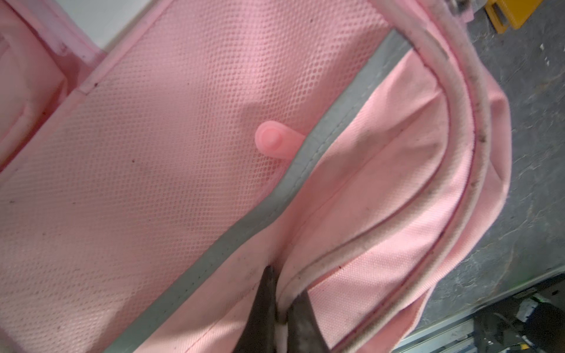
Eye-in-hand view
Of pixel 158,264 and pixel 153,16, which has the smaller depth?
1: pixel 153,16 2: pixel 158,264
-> 1
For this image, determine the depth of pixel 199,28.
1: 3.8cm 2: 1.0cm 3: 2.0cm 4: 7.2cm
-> 4
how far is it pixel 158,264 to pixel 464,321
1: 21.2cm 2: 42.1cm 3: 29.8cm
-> 2
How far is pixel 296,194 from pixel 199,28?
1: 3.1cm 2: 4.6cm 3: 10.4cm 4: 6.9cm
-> 4
